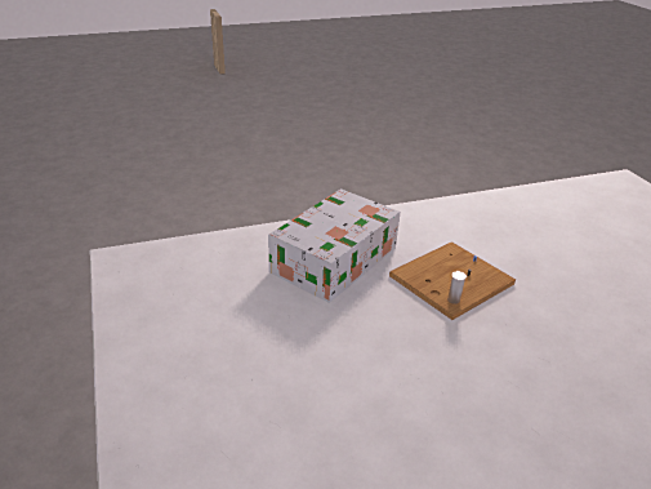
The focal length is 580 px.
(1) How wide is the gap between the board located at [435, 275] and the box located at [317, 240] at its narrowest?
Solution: 0.032 m
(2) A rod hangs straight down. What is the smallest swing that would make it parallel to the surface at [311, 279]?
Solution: 0°
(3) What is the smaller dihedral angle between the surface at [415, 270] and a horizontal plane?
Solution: 0°
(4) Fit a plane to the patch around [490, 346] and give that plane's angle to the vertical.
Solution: 90°
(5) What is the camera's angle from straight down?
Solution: 56°
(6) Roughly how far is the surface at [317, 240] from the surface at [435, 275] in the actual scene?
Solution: 0.189 m
